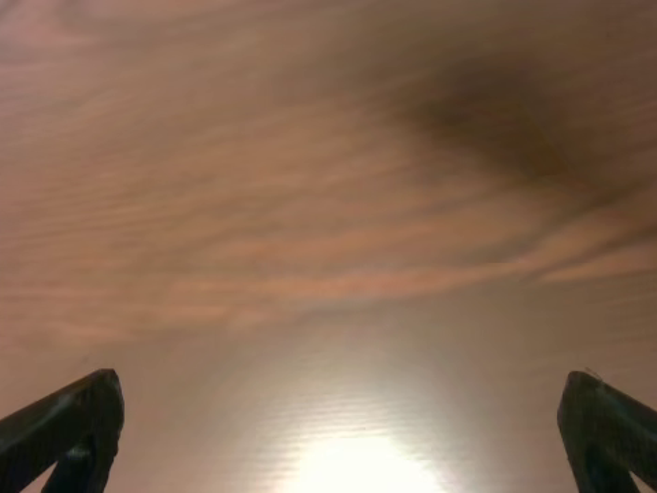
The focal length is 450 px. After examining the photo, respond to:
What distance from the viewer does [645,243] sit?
225 mm

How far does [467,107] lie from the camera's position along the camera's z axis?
0.253 m

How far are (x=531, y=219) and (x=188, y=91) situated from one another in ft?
0.762

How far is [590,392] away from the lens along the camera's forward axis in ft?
0.275

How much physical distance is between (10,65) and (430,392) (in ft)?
1.255

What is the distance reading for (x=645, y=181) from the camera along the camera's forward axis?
22.7 cm

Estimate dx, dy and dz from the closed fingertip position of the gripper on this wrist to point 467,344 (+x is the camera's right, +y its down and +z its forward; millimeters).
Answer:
(75, 20, 149)

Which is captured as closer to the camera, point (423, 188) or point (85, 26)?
point (423, 188)

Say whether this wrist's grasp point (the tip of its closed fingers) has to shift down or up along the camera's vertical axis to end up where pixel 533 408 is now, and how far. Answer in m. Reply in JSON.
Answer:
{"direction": "down", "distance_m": 0.052}

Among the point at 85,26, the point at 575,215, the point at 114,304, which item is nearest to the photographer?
the point at 575,215

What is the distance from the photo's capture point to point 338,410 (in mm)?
258

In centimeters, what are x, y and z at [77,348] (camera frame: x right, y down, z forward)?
(-17.1, 7.0, 30.6)

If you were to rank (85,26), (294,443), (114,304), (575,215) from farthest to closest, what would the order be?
(85,26) → (114,304) → (294,443) → (575,215)

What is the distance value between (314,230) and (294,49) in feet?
0.384

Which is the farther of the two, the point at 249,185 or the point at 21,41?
the point at 21,41

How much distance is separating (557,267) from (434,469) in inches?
5.08

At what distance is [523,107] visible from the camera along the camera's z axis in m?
0.245

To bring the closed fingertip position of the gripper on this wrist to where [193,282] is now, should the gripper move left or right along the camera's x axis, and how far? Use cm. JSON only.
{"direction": "left", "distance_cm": 8.9}

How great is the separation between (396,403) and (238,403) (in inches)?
3.80

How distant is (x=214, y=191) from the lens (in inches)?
11.38

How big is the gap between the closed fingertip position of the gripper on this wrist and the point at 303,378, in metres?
0.177

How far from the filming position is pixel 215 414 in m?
0.277

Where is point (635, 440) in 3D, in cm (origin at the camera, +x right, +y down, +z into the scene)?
(5.0, 3.2, 7.1)

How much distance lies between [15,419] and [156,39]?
0.302 metres

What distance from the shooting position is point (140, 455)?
288 mm

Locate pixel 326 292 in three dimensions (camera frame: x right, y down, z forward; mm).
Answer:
(-1, 27, 266)
